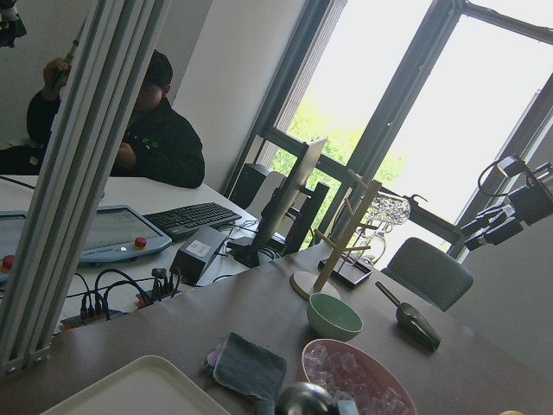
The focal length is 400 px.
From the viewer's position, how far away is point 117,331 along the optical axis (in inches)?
24.71

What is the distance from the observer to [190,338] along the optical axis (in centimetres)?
69.1

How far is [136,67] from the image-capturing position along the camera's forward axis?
40.5 cm

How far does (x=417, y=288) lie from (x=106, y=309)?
6.212 feet

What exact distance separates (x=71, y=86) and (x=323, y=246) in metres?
1.162

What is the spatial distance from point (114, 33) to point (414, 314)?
1048mm

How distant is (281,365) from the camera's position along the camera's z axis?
717 millimetres

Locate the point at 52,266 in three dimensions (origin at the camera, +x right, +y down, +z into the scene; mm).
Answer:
(-250, 63, 446)

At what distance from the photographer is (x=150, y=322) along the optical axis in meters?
0.679

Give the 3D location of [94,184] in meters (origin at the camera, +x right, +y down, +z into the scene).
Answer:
(-0.200, -0.028, 0.441)

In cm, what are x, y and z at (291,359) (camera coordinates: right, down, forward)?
(2.8, 28.5, 76.8)

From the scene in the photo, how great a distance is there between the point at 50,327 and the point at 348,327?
2.052ft

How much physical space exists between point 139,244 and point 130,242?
3.6 cm

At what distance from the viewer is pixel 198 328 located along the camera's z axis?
0.725 m

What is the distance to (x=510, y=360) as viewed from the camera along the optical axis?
4.141ft

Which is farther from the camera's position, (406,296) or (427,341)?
(406,296)

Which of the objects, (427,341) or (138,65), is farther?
(427,341)

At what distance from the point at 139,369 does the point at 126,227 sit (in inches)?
22.83

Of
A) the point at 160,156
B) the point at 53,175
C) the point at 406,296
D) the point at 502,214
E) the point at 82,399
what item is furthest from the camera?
the point at 160,156

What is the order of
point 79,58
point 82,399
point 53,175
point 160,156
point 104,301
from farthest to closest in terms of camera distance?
point 160,156, point 104,301, point 82,399, point 53,175, point 79,58

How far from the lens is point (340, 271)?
1.290 m

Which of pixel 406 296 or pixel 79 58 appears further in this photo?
pixel 406 296

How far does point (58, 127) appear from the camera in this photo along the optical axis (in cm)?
39.0
